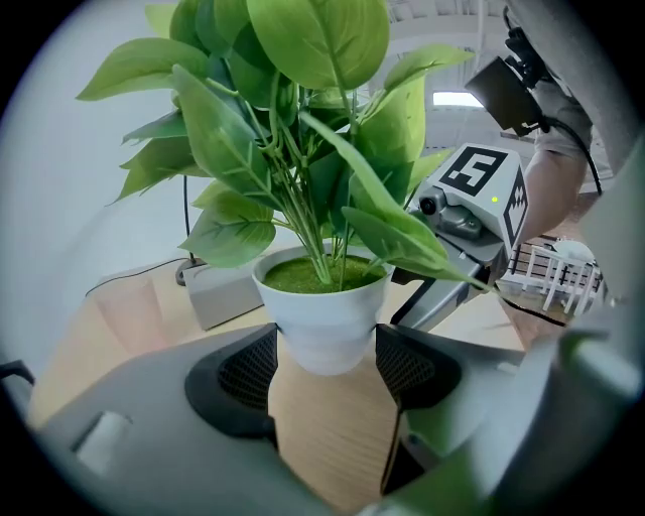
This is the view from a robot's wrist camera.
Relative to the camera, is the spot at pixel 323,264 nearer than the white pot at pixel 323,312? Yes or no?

no

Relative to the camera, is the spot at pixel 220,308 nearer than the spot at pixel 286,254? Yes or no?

no

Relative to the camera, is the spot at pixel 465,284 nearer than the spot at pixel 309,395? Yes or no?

yes

